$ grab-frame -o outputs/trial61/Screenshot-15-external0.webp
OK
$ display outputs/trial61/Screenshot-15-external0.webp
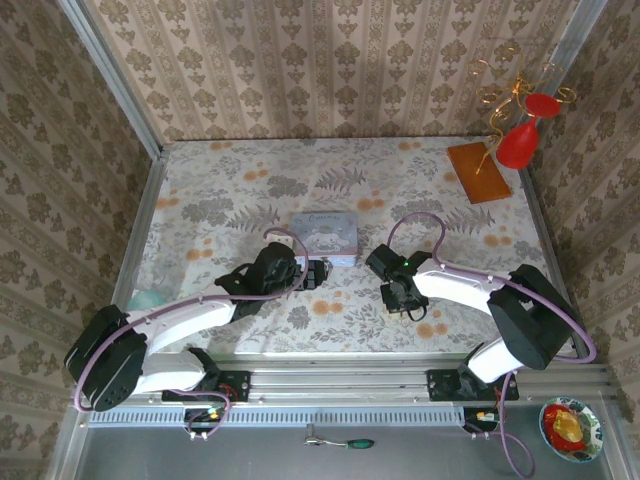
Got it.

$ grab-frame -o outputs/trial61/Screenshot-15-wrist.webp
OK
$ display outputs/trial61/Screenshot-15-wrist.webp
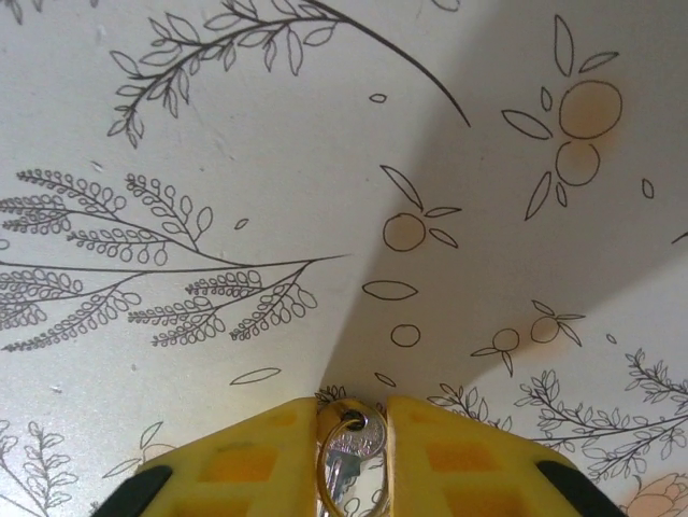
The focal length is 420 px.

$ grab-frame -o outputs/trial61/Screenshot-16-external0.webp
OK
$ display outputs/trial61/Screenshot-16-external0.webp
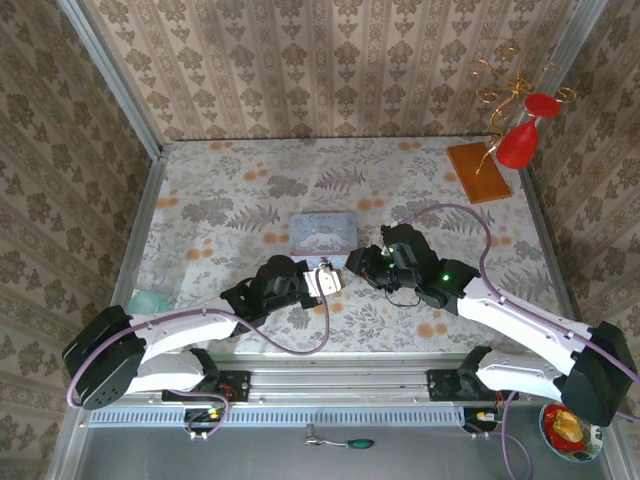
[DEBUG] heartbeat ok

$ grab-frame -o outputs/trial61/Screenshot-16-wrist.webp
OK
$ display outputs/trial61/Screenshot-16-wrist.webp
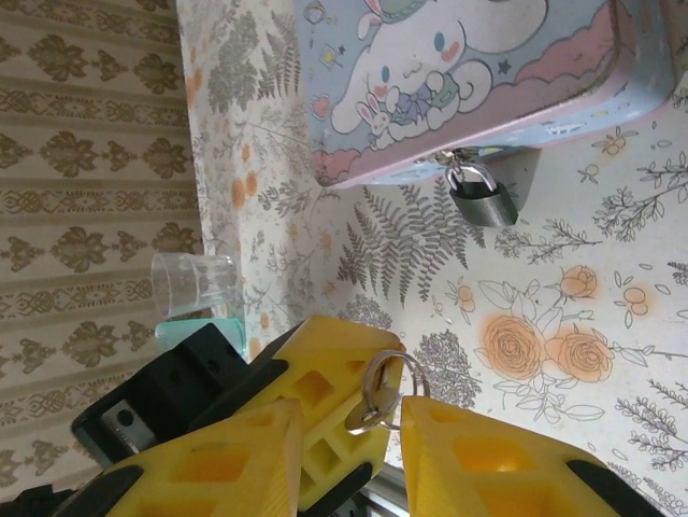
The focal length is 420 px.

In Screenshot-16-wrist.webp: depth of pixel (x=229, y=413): 134 millimetres.
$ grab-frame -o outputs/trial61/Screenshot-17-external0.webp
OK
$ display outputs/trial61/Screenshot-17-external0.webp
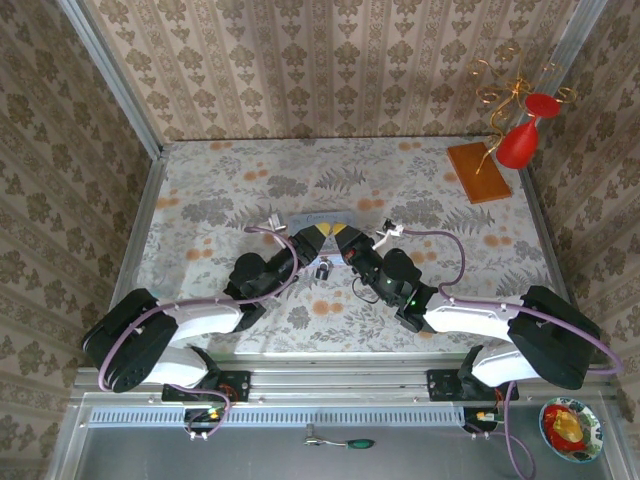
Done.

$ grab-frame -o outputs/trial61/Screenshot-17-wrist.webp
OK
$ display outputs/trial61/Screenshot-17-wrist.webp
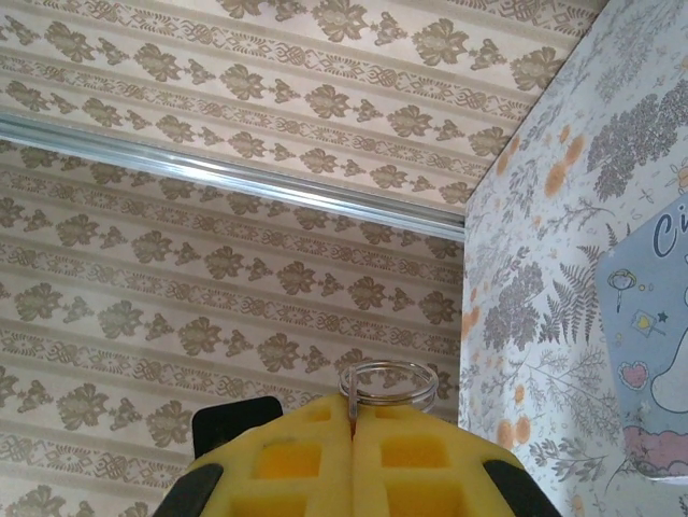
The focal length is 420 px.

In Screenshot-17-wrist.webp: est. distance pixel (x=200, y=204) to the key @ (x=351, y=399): 800 millimetres.
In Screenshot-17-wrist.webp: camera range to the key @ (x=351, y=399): 83 millimetres.
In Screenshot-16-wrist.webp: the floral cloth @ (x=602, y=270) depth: 209 millimetres.
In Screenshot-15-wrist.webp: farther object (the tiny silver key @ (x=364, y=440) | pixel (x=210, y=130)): The tiny silver key @ (x=364, y=440).
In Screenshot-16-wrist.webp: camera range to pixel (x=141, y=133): 677 millimetres.
